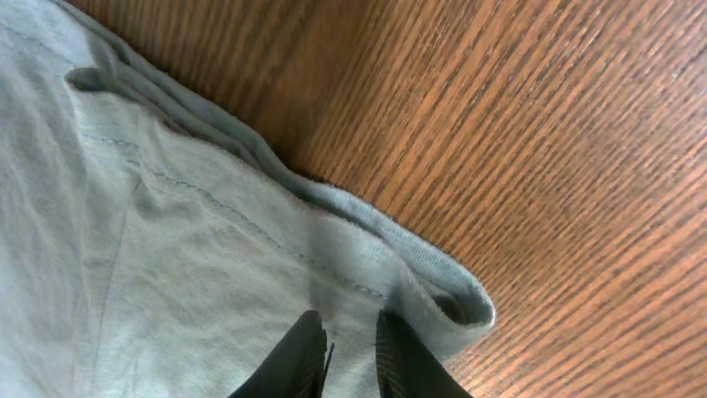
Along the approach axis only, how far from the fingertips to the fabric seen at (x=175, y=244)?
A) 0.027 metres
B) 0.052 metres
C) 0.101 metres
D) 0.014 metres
A) 0.027 metres
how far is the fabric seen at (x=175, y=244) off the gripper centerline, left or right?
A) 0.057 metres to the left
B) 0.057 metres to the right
A) 0.057 metres to the left
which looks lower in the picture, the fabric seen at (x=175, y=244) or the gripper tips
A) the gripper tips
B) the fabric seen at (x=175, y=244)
A) the gripper tips
